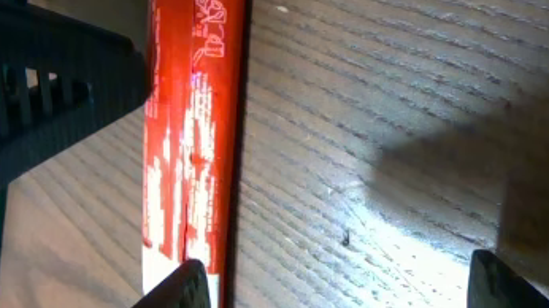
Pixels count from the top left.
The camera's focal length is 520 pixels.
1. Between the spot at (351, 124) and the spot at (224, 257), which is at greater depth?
the spot at (224, 257)
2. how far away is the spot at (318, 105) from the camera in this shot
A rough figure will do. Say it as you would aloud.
five inches
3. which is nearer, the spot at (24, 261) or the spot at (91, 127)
the spot at (91, 127)
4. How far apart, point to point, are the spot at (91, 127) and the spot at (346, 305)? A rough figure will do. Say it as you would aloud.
three inches
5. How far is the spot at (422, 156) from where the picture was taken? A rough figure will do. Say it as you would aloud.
four inches
